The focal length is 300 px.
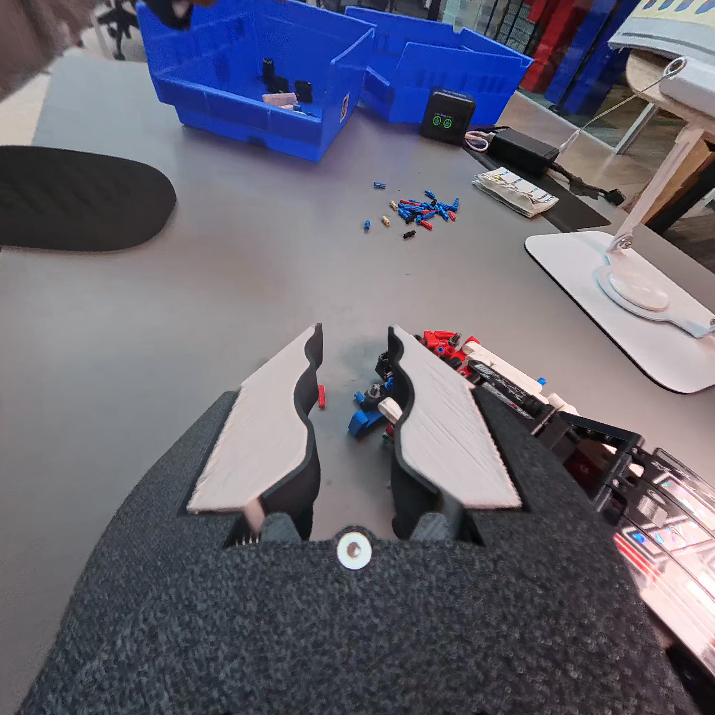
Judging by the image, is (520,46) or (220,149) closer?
(220,149)

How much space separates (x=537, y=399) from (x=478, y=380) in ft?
0.110

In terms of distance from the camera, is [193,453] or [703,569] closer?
[193,453]

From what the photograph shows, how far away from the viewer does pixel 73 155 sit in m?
0.289

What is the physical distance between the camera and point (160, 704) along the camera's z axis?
0.037m

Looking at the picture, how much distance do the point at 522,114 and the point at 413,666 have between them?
468.4cm

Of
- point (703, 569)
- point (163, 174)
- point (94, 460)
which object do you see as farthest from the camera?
point (163, 174)

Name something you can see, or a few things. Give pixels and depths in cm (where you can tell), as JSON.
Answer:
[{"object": "small red pin", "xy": [321, 396]}, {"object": "folded booklet", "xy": [514, 193], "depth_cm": 42.0}, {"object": "black box", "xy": [447, 116], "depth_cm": 48.9}]

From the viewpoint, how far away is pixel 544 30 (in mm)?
3668

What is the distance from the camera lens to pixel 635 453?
5.60 inches

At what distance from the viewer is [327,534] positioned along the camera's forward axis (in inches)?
6.31

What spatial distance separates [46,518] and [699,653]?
0.871 ft

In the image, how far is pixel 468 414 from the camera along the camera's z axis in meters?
0.085

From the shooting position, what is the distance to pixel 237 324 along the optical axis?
9.00 inches

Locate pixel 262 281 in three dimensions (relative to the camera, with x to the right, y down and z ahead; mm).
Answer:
(-82, -66, 259)

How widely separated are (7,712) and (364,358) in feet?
0.728

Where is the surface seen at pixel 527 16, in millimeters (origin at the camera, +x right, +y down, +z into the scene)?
(2102, -4230, 3718)

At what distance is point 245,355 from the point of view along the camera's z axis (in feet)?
0.704
